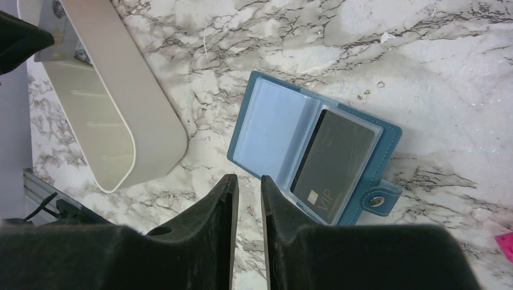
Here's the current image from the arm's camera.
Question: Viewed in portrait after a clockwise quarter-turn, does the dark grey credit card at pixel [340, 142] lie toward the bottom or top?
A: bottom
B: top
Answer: A

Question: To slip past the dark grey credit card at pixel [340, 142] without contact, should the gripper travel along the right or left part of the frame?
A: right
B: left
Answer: B

